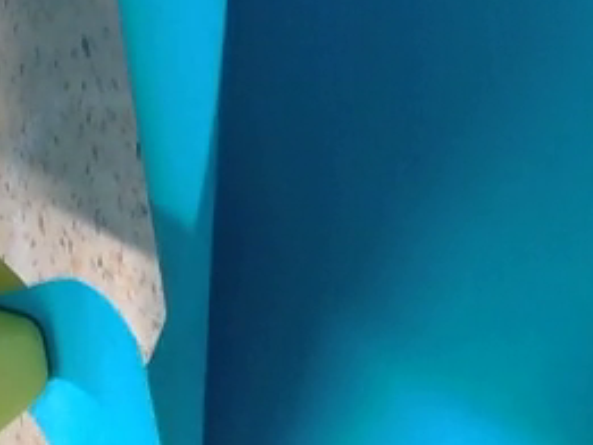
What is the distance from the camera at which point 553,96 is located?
0.099 meters

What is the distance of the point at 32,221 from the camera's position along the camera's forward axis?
22.7 cm

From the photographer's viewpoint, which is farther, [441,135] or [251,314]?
[251,314]

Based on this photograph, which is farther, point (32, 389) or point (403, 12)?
point (32, 389)

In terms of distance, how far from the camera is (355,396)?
0.428 feet

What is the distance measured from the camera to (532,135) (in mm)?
101

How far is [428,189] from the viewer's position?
11.5 cm

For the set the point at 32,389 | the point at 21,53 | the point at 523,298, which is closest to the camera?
the point at 523,298

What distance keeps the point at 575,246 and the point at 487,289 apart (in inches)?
0.56

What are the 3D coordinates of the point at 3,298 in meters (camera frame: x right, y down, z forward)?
(-0.049, 0.013, 0.149)

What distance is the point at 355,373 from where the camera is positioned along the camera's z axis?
0.427 ft

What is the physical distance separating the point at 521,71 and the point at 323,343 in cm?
5.4

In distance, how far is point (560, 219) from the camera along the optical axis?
3.90 inches

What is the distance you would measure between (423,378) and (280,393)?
34 millimetres

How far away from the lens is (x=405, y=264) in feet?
0.393

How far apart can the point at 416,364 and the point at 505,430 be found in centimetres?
1.6

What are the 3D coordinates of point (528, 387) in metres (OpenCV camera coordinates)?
(0.028, 0.020, 0.104)

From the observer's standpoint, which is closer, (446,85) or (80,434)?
(446,85)

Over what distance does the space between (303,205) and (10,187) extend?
0.127 meters

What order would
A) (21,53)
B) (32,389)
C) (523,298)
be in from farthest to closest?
1. (21,53)
2. (32,389)
3. (523,298)

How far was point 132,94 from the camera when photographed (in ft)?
0.580

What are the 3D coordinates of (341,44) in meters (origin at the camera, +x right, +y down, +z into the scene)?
(0.006, -0.024, 0.126)

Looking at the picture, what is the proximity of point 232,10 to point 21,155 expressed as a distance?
0.338 ft
